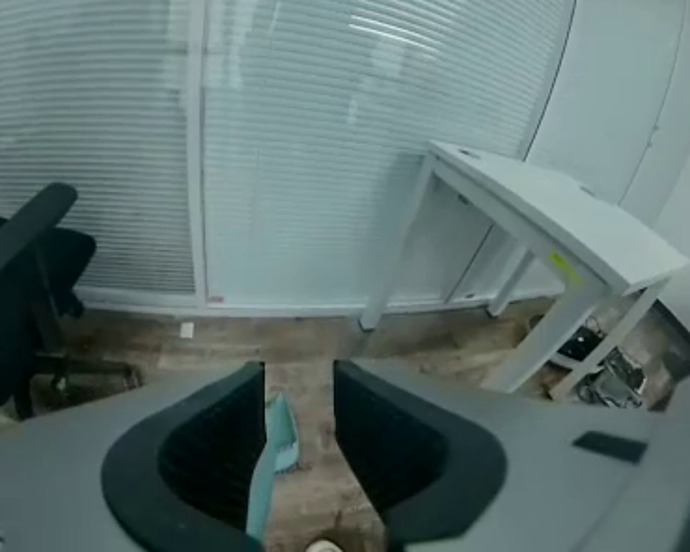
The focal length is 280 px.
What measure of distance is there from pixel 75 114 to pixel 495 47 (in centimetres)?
115.0

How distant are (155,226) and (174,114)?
0.350m

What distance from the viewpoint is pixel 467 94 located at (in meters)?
0.708

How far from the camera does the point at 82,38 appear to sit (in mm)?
306

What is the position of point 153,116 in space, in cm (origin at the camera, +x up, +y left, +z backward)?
(36.9, 44.4, -49.6)

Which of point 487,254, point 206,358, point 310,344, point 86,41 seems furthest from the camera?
point 487,254

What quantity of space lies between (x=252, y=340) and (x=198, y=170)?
0.631 metres

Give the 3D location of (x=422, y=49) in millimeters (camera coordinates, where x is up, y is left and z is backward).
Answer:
(567, -223, -583)

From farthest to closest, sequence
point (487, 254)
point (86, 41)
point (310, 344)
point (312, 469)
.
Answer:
1. point (487, 254)
2. point (310, 344)
3. point (312, 469)
4. point (86, 41)

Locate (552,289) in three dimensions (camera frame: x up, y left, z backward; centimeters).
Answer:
(-13.3, -140.4, -176.1)

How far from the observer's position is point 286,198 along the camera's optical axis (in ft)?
2.559

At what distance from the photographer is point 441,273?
1215 millimetres

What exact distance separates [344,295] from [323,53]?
86.2 cm

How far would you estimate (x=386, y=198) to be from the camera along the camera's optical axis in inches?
34.97

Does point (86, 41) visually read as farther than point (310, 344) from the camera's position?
No

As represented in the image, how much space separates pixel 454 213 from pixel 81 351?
1.390m

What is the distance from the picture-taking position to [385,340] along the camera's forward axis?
1.182m

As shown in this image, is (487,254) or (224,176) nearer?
(224,176)

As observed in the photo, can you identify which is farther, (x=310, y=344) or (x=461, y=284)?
(x=461, y=284)

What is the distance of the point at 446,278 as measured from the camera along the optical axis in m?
1.255

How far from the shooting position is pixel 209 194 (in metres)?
0.696

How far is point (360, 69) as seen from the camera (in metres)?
0.584

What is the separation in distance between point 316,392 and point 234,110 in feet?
2.908
